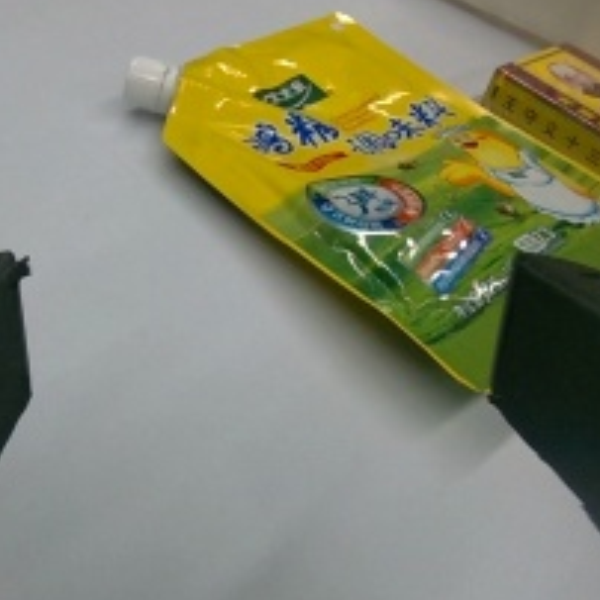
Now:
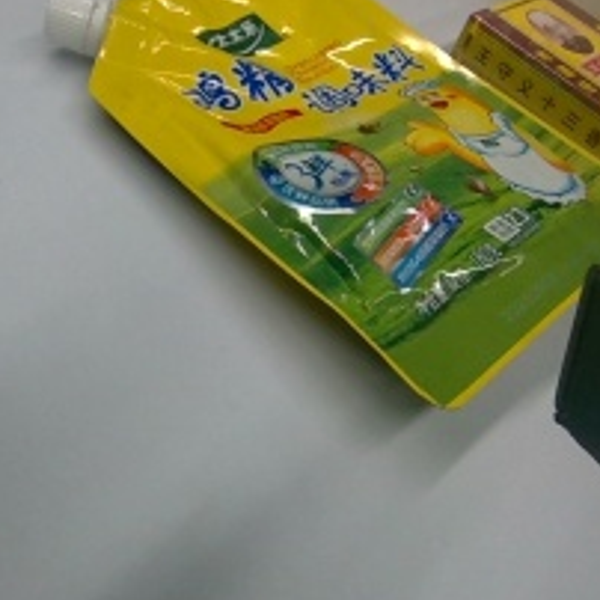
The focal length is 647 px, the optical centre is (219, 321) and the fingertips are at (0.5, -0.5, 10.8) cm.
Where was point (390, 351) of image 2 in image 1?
[433, 347]
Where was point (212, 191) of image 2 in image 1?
[271, 219]
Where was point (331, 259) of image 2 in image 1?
[377, 272]
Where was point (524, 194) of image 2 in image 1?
[549, 216]
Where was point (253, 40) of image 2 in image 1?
[302, 96]
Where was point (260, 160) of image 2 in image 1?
[312, 193]
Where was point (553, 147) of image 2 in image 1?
[578, 179]
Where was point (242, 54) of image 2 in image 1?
[293, 108]
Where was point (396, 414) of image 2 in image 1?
[443, 406]
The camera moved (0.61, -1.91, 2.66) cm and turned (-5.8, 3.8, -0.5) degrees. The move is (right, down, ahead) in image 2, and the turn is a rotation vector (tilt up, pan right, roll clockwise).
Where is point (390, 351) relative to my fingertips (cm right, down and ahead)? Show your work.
Same point in image 1: (433, 347)
Lens distortion: small
Corrected for the turn = (433, 347) rotated by (5.8, -3.8, 0.5) degrees = (387, 283)
Disparity in y = 283 - 351 = -68 px
Pixels from centre = 283 - 321 = -38 px
Depth = (focal length * move down - pixels from centre * move ahead) / disparity = (647 * (-1.91) - (-38) * 2.66) / (-68) = (-1235.77 - (-101.08)) / (-68) = -1134.69 / (-68) = 16.7 cm
Right of the camera = (x - centre x) * depth / focal length = (390 - 219) * 16.7 / 647 = 4.4 cm
Down from the camera = (y - centre y) * depth / focal length = (351 - 321) * 16.7 / 647 = 0.8 cm
Offset = (right, down, depth) - fingertips = (4.4, 0.8, 16.7) - (0.5, -0.5, 10.8) = (3.9, 1.3, 5.9) cm
Between the fingers? no
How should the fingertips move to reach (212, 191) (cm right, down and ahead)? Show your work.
Same point in image 1: (271, 219)
Lens distortion: small
Corrected for the turn = (271, 219) rotated by (5.8, -3.8, 0.5) degrees = (230, 151)
Disparity in y = 151 - 191 = -40 px
Pixels from centre = 151 - 321 = -170 px
Depth = (focal length * move down - pixels from centre * move ahead) / disparity = (647 * (-1.91) - (-170) * 2.66) / (-40) = (-1235.77 - (-452.2)) / (-40) = -783.57 / (-40) = 19.6 cm
Right of the camera = (x - centre x) * depth / focal length = (212 - 219) * 19.6 / 647 = -0.2 cm
Down from the camera = (y - centre y) * depth / focal length = (191 - 321) * 19.6 / 647 = -3.9 cm
Offset = (right, down, depth) - fingertips = (-0.2, -3.9, 19.6) - (0.5, -0.5, 10.8) = (-0.7, -3.4, 8.8) cm
Between the fingers? no
